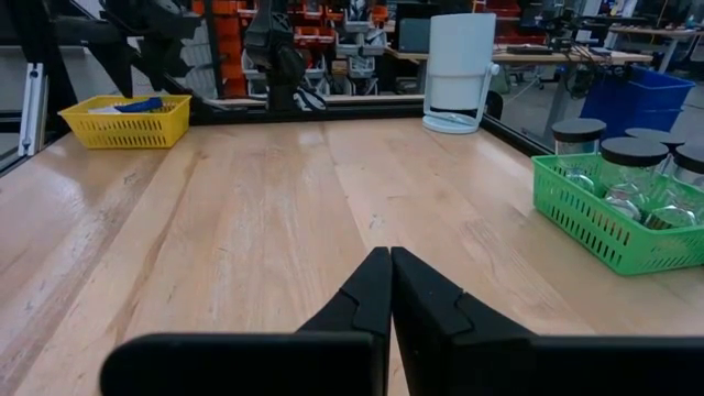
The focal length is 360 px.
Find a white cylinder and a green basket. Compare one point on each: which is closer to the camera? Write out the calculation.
White cylinder: at (460, 54), depth ≈ 57.3 cm
Green basket: at (636, 249), depth ≈ 28.9 cm
Depths: 28.9 < 57.3
Answer: green basket
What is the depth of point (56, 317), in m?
0.256
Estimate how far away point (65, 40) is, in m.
0.411
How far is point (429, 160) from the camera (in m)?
0.527
